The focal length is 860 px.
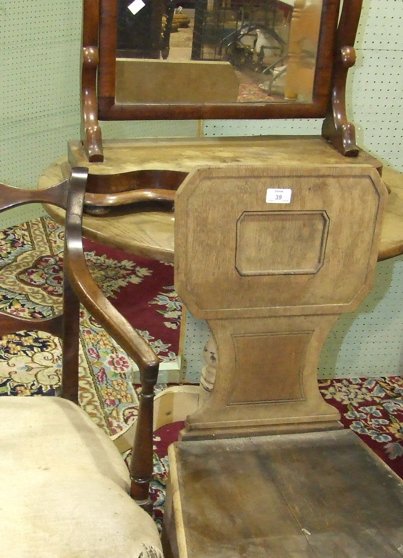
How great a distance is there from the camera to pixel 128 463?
2321 mm

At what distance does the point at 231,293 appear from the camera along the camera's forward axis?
1.52 m

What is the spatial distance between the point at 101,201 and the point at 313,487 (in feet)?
2.24

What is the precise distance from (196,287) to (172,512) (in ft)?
1.30

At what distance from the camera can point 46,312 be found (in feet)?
10.1

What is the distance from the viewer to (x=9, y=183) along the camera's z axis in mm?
3893

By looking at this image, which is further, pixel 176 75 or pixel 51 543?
pixel 176 75

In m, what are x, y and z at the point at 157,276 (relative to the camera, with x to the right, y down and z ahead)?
(-0.18, -0.01, 3.44)

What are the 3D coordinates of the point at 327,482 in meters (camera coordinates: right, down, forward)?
(0.22, 0.36, 1.52)

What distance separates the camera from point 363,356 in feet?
9.27

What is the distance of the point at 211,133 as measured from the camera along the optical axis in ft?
7.87

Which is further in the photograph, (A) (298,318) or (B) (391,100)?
(B) (391,100)

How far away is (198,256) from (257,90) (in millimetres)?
758

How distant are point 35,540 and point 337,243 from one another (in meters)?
0.73

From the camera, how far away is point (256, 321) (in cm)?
156

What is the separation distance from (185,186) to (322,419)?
0.54 m

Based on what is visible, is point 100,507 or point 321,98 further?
point 321,98

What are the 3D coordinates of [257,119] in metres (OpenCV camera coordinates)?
(0.14, -0.41, 2.22)

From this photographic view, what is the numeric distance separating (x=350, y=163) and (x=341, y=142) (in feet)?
1.34

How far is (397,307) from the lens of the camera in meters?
2.77

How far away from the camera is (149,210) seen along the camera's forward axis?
177 centimetres

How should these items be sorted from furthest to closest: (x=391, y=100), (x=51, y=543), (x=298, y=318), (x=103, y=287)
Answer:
(x=103, y=287)
(x=391, y=100)
(x=298, y=318)
(x=51, y=543)

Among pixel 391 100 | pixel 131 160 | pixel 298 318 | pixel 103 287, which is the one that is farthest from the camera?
pixel 103 287
